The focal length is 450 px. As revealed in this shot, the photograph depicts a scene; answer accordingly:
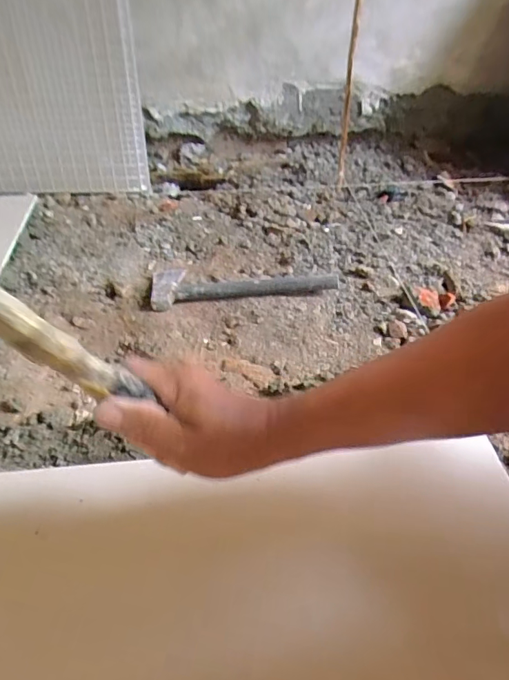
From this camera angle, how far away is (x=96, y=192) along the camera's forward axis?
92.3 centimetres

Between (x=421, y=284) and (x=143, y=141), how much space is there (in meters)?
0.61

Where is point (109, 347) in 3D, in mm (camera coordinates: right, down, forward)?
(-205, 11, 638)

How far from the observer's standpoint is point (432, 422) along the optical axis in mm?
293

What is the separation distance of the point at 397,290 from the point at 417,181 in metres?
0.36

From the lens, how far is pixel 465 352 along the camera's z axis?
11.32 inches

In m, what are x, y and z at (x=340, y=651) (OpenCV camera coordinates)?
(0.073, 0.264, 0.387)

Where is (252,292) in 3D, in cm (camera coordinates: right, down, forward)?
(-0.3, -7.1, 67.2)

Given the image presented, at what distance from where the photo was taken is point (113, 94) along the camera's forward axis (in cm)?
82.9

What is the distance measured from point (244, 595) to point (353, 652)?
10.2 cm

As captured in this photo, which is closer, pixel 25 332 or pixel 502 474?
pixel 25 332

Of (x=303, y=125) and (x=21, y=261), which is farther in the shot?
(x=303, y=125)

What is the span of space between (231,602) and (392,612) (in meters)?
0.14

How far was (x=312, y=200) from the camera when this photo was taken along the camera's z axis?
921 millimetres

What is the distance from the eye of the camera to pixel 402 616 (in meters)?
0.40

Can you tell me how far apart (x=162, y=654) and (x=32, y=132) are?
34.72 inches

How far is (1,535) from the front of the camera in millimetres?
401

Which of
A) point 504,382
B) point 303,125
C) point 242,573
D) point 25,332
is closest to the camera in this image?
point 25,332

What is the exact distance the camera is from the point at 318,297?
67.7 cm

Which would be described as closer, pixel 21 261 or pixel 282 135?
pixel 21 261

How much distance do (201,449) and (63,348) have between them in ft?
0.33

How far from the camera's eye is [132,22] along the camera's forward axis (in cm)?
80.2

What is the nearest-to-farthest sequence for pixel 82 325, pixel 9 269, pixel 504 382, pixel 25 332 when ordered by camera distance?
pixel 25 332
pixel 504 382
pixel 82 325
pixel 9 269
